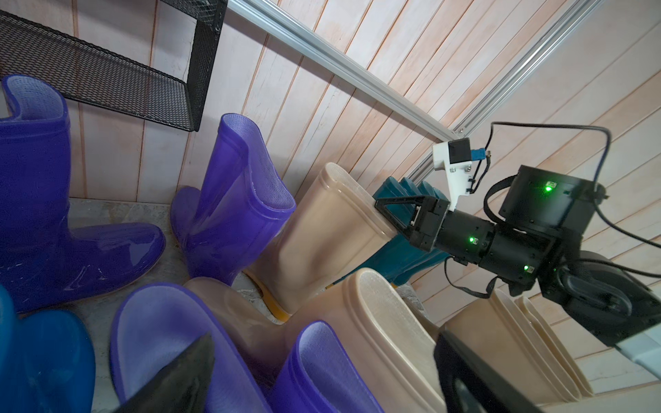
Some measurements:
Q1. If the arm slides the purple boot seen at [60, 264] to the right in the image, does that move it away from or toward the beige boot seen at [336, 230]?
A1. toward

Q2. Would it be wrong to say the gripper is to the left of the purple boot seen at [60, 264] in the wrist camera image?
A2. yes

